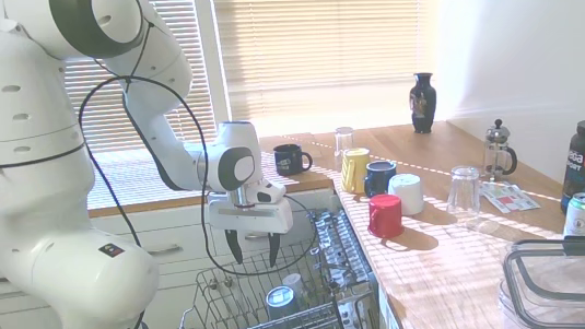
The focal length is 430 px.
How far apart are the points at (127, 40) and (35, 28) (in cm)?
9.2
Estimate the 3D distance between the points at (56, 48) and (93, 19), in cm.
7.1
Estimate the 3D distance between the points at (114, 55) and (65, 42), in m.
0.05
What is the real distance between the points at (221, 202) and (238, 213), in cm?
4.7
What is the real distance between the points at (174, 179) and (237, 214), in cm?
17.8
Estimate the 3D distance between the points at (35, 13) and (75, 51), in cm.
5.0
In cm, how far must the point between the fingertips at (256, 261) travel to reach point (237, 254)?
4.8
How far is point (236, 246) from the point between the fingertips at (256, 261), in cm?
6.1
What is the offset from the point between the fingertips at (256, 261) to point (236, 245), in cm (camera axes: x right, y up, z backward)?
-4.4, 4.2, 1.7
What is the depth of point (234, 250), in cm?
103.1
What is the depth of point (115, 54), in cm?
50.7
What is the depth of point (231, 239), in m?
1.02
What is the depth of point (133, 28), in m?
0.51
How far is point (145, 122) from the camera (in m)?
0.74
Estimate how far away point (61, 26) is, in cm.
46.5
